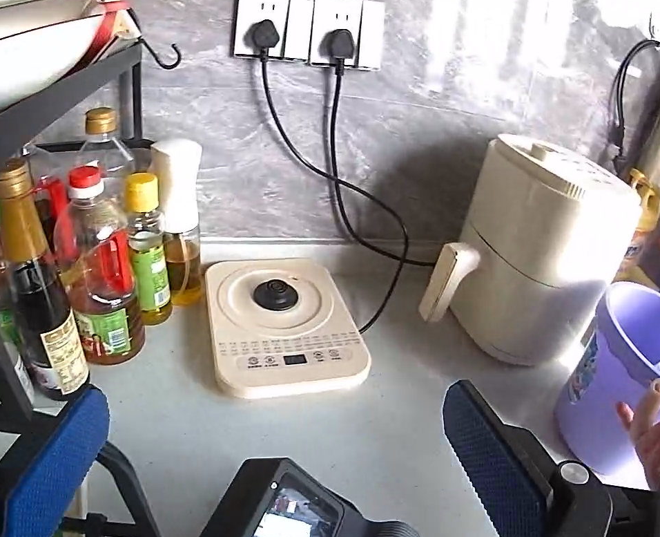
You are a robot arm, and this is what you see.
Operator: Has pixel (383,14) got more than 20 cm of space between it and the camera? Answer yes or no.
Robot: Yes
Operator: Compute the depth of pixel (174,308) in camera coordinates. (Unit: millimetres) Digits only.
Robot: 513
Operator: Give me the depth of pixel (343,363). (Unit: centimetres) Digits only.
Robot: 44.8
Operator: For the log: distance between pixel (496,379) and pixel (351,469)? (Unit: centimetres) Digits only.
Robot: 23.6
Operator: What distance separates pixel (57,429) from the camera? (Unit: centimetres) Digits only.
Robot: 7.6
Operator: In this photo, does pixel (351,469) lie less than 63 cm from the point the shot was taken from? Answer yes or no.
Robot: Yes
